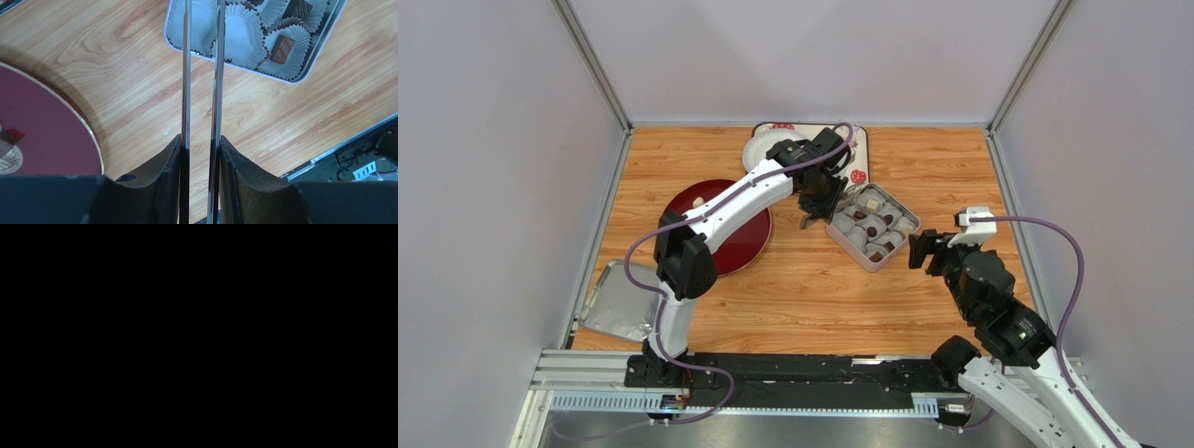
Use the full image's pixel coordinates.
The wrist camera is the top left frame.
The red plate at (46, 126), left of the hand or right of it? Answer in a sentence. With the gripper as reference, the red plate at (46, 126) sits to the left.
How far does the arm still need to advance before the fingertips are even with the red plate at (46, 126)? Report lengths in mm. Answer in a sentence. Along the tool axis, the red plate at (46, 126) sits beyond the tool tip by 82mm.
